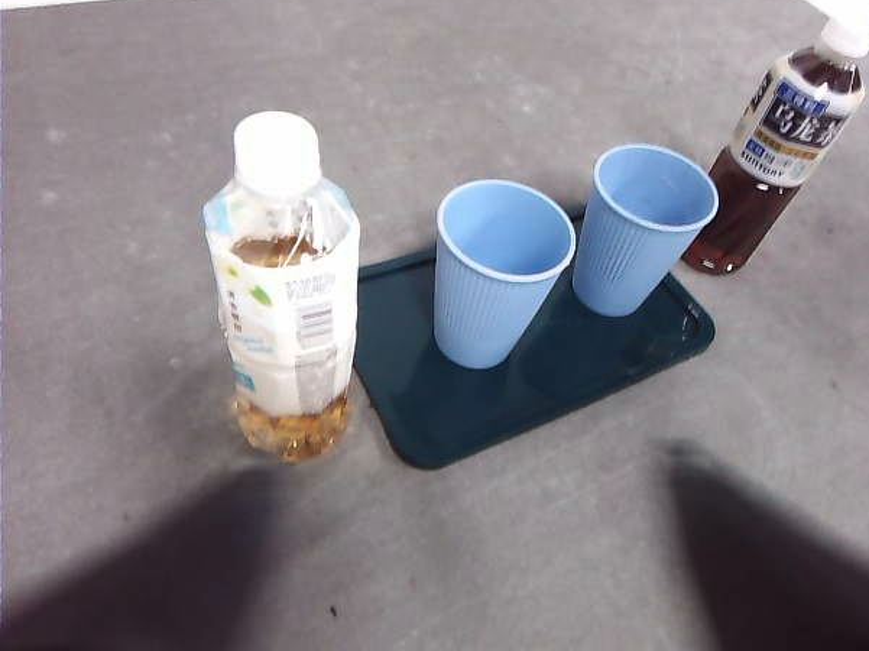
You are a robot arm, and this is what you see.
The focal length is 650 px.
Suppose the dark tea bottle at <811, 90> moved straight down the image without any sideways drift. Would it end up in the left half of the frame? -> no
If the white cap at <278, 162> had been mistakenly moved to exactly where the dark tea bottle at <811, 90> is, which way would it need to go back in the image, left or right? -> left
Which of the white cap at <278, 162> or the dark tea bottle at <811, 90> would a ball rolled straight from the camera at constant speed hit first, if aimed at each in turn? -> the white cap
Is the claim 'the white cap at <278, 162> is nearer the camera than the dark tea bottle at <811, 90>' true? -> yes
